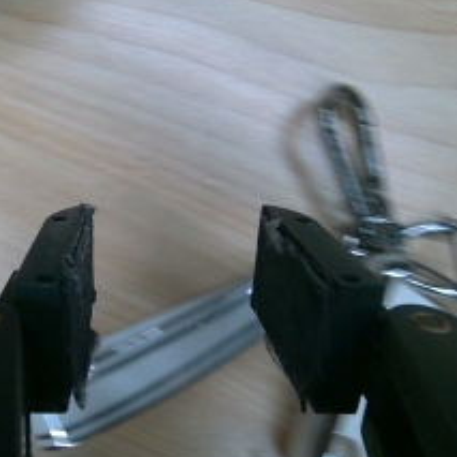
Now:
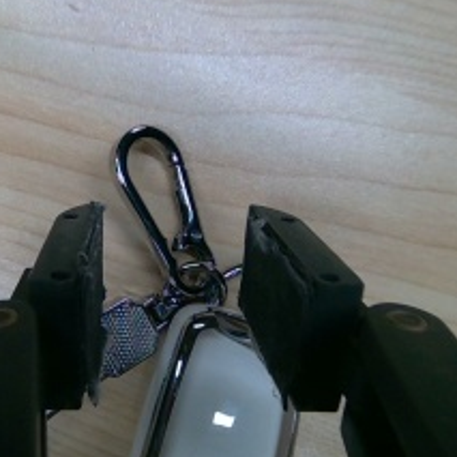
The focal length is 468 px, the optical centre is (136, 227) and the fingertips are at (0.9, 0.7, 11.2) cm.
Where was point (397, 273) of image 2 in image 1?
out of view
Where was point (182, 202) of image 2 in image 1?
[366, 164]
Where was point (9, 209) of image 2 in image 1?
[201, 153]
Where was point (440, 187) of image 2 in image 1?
out of view
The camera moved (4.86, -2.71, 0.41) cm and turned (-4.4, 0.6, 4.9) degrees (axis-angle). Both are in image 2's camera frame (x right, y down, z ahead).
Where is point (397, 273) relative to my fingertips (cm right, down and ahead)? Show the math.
In image 1: out of view, so can't triangulate
Depth by eye ≈ 13.1 cm
Right of the camera = (x - centre x) * depth / focal length = (397 - 136) * 13.1 / 468 = 7.3 cm
Down from the camera = (y - centre y) * depth / focal length = (273 - 227) * 13.1 / 468 = 1.3 cm
Offset = (right, down, depth) - fingertips = (7.3, 1.3, 13.1) - (0.9, 0.7, 11.2) = (6.4, 0.6, 1.9) cm
Between the fingers? no
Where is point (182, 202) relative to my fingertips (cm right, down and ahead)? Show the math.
In image 1: (366, 164)
Lens distortion: small
Corrected for the turn = (366, 164) rotated by (4.4, -0.6, -4.9) degrees = (356, 108)
Parallax in x = 356 - 182 = 174 px
Pixels from centre = 356 - 136 = 220 px
Depth = (focal length * move right - pixels from centre * move ahead) / parallax = (468 * 4.86 - 220 * 0.41) / 174 = (2274.48 - 90.2) / 174 = 2184.28 / 174 = 12.6 cm
Right of the camera = (x - centre x) * depth / focal length = (182 - 136) * 12.6 / 468 = 1.2 cm
Down from the camera = (y - centre y) * depth / focal length = (202 - 227) * 12.6 / 468 = -0.7 cm
Offset = (right, down, depth) - fingertips = (1.2, -0.7, 12.6) - (0.9, 0.7, 11.2) = (0.3, -1.4, 1.4) cm
Between the fingers? no
